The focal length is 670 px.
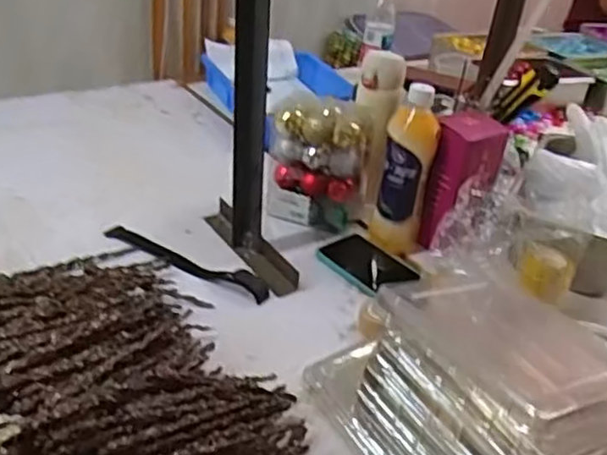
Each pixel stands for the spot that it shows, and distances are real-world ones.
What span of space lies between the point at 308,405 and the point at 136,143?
1.843ft

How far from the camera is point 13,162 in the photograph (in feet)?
3.16

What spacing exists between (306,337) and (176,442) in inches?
8.63

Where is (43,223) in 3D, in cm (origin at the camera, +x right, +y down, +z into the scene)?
(-32.5, -0.5, 84.7)

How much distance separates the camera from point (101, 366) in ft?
1.87

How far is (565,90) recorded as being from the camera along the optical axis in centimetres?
136.0

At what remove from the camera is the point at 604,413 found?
45.9 cm

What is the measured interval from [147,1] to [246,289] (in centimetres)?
148.5

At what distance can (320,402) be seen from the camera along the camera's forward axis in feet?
2.06

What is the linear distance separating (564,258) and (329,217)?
305 millimetres

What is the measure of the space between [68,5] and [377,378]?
173.4 centimetres

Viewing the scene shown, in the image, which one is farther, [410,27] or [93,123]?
[410,27]

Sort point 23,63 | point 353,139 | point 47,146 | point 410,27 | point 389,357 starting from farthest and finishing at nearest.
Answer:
point 410,27 → point 23,63 → point 47,146 → point 353,139 → point 389,357

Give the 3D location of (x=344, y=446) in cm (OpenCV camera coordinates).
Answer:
(3.7, 19.2, 59.7)

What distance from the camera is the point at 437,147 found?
81.3 centimetres

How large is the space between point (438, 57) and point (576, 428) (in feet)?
3.48

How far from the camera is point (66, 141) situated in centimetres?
101.7

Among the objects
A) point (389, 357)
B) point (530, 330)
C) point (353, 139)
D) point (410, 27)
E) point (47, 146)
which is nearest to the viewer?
point (389, 357)

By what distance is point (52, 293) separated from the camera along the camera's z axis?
642 millimetres

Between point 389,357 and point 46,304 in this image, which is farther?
point 46,304

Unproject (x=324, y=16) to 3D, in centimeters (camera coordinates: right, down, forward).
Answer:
(7.4, -74.3, 235.0)

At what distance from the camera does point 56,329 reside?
0.59 meters

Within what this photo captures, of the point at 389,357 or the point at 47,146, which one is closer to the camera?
the point at 389,357
